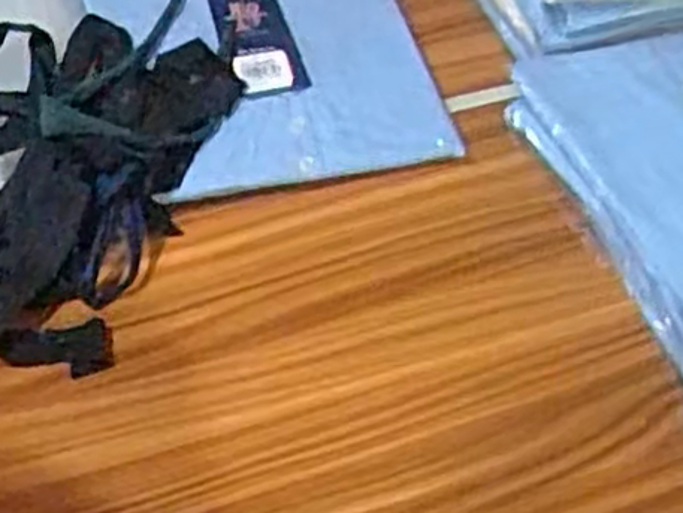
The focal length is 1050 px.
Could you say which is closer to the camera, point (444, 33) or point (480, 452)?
point (480, 452)

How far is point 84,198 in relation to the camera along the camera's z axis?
1.940ft

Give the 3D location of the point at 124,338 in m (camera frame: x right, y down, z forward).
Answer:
(-0.119, 0.045, 0.571)

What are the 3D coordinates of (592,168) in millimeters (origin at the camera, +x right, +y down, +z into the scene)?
(146, -51, 616)

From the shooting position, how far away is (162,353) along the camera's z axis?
0.571 meters

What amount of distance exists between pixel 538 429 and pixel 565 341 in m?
0.061

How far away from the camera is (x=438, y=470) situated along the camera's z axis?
0.542 metres

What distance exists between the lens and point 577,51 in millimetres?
668

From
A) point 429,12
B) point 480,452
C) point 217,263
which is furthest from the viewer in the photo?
point 429,12

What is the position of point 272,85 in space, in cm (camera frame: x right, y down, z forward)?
(-4.4, -10.8, 66.3)

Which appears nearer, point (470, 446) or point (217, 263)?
point (470, 446)

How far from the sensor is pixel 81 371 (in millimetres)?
559

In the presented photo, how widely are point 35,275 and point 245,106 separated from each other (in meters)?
0.172

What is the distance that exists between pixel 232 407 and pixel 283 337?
0.052 meters

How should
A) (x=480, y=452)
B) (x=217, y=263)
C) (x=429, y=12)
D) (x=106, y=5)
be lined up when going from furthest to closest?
(x=429, y=12) > (x=106, y=5) > (x=217, y=263) > (x=480, y=452)

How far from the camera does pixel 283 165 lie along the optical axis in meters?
0.644

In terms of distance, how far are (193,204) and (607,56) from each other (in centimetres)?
27.5

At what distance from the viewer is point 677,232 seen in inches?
22.85

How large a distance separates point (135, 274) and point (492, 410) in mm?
214

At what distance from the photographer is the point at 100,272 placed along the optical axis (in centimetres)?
59.8

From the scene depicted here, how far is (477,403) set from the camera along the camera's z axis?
1.864 feet

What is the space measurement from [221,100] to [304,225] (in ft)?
0.317

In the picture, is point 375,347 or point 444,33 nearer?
point 375,347
